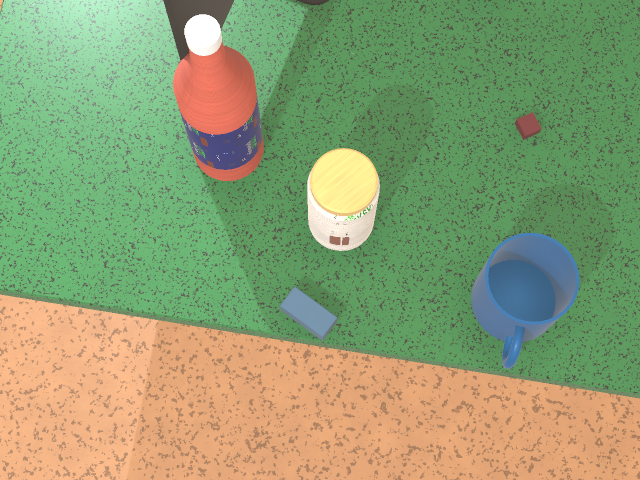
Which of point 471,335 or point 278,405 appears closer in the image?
point 471,335

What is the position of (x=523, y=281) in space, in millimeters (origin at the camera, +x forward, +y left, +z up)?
(1239, -212, -43)

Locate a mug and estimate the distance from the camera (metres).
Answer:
[524, 290], 1.237 metres

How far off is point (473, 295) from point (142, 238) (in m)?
0.352

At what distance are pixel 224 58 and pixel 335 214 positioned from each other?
18.7 centimetres

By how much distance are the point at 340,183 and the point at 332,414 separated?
901 mm

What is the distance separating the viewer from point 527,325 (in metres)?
1.131

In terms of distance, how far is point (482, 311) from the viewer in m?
1.190

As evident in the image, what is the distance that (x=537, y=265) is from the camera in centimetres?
123.7

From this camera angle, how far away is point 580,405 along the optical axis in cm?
195.6

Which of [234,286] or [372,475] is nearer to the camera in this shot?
[234,286]

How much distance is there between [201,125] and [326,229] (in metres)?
0.166

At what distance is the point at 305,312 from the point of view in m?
1.208

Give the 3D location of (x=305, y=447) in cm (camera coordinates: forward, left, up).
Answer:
(193.8, 2.4, -33.9)

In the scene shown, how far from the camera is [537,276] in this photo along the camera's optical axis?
1.241 metres

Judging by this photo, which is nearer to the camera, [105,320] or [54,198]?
[54,198]

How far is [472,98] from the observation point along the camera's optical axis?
129.3 cm

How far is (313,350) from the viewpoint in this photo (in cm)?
197.7
